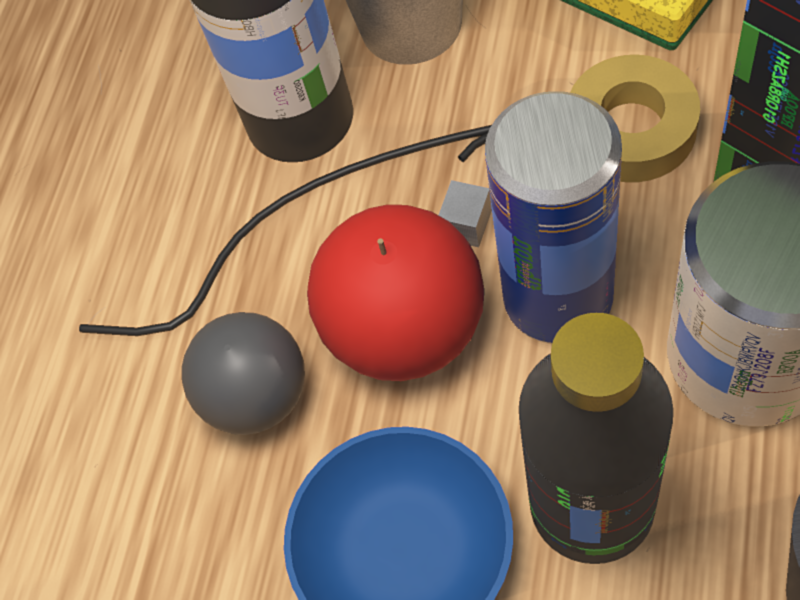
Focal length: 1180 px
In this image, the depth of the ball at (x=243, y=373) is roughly 0.519 m.
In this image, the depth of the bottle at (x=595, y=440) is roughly 0.402 m.
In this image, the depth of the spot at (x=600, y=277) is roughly 0.514 m.
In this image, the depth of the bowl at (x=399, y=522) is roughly 0.529 m.
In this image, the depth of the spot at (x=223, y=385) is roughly 0.519 m.
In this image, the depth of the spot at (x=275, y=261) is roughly 0.605 m.
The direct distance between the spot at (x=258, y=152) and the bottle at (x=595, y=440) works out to 0.304 m.
